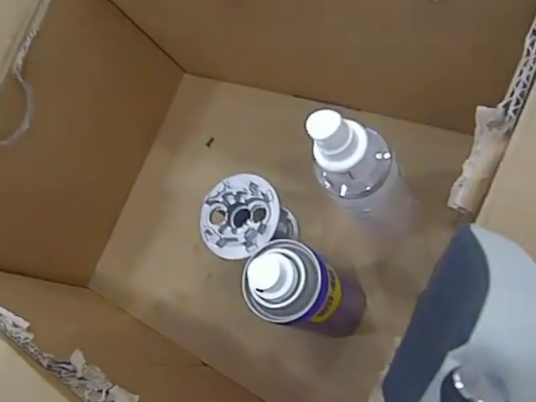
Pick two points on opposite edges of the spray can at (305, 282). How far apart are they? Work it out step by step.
Actual span ~ 4.0 cm
Edges: (296, 327), (313, 249)
Apparent span = sqrt((313 - 296)**2 + (327 - 249)**2) = 80 px
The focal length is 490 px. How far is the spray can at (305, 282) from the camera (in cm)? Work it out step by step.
Distance from the camera = focal length * actual span / apparent span = 490 * 4.0 / 80 = 24.5 cm
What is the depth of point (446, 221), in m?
0.305
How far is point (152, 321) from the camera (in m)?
0.397
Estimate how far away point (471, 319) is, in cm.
7.9
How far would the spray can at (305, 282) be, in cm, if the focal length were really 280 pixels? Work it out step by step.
Distance from the camera = focal length * actual span / apparent span = 280 * 4.0 / 80 = 14.0 cm
